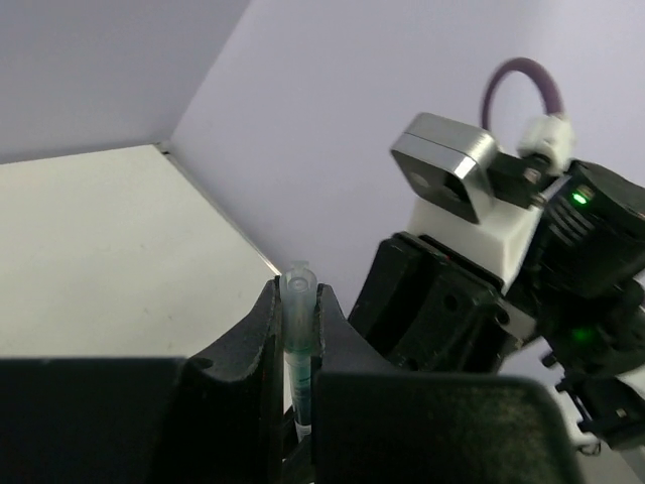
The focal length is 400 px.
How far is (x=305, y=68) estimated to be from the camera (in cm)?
72.9

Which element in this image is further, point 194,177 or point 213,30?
point 194,177

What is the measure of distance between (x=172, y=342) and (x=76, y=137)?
1.260 feet

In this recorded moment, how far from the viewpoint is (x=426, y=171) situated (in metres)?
0.169

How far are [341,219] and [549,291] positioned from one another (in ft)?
1.916

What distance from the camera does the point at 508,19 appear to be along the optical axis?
1.971ft

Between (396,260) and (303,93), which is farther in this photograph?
(303,93)

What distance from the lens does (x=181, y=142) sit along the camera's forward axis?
87.2 cm

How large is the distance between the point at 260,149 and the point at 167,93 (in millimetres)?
203

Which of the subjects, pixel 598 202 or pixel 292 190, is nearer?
pixel 598 202

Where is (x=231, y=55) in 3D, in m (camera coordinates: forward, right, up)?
(0.771, -0.176, 0.371)

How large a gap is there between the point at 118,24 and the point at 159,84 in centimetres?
16.5

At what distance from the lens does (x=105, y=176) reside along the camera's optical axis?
0.680 m

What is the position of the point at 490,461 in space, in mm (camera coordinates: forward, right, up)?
(30, 13, -16)

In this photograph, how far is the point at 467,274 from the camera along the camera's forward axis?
173 millimetres

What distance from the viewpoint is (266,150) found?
31.83 inches

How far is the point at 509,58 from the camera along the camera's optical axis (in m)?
0.615

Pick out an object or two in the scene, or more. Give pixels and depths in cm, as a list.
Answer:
- pale translucent pen cap [299, 316]: 10.8 cm
